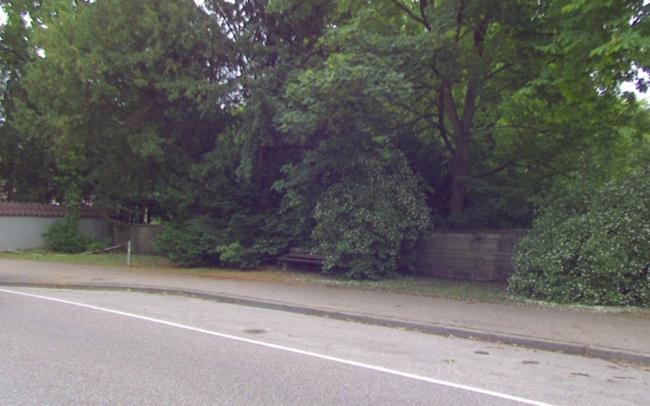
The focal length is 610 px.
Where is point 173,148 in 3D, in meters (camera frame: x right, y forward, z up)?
(-4.50, 17.94, 1.55)

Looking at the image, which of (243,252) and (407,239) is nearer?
(407,239)

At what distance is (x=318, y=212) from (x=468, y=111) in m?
4.90

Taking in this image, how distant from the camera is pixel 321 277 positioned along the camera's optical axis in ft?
52.7

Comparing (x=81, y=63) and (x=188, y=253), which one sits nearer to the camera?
(x=81, y=63)

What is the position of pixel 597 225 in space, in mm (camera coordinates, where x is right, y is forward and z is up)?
(4998, 11087, -404)

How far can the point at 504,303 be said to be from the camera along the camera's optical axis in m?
11.3

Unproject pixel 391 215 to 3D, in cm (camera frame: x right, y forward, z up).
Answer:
(155, 1412, -29)

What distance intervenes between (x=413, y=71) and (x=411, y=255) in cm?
654

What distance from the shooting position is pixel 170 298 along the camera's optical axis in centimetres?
1209

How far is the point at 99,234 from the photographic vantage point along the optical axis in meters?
27.0

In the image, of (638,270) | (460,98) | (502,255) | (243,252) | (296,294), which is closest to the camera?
(638,270)

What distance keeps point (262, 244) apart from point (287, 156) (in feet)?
8.47

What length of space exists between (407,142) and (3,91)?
20.1 metres

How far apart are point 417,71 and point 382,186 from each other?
13.8 ft

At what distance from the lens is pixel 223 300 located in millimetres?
11877

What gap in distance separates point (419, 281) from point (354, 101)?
4838 mm

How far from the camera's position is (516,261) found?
12625 millimetres

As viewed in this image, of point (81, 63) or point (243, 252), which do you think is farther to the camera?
point (243, 252)

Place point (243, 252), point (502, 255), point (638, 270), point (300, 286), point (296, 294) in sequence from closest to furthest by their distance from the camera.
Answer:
point (638, 270), point (296, 294), point (300, 286), point (502, 255), point (243, 252)

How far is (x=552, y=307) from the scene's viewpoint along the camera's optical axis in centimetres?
1072

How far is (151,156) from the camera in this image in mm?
19305

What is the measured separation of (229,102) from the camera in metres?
18.0
